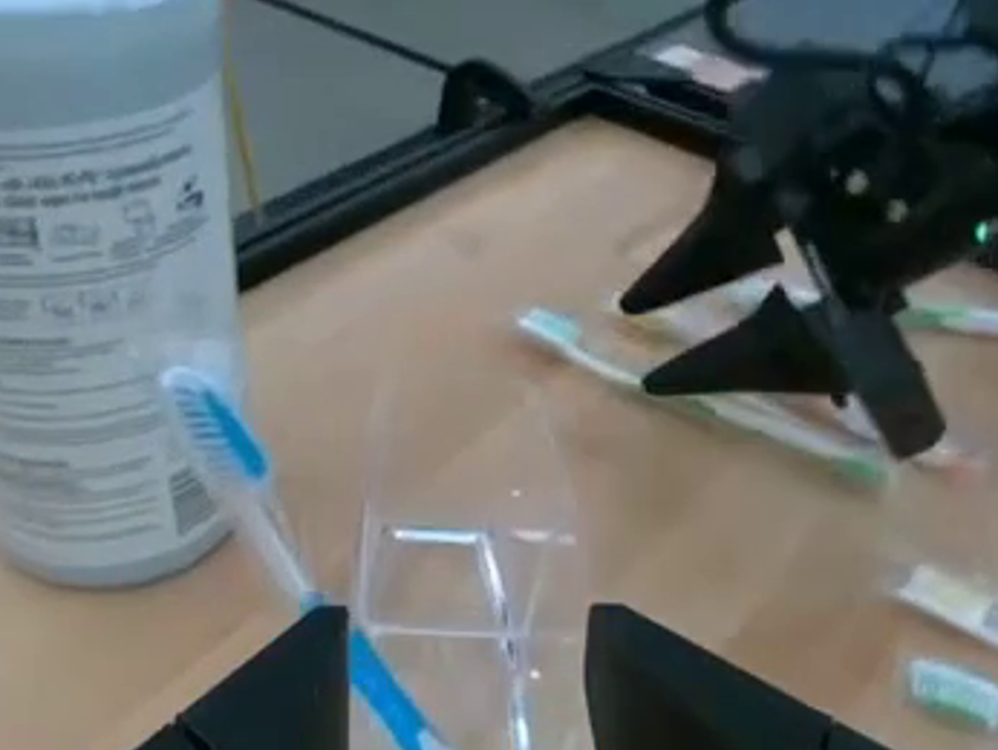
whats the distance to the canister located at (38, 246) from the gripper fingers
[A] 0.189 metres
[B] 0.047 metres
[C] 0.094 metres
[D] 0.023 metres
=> [A] 0.189 metres
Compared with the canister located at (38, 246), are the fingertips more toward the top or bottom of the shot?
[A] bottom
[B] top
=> [A] bottom
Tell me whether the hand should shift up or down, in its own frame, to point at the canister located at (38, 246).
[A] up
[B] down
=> [A] up
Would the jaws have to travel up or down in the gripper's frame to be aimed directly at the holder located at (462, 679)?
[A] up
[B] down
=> [B] down
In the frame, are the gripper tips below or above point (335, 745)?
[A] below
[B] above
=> [B] above
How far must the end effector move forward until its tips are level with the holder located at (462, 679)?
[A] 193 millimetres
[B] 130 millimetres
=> [A] 193 millimetres
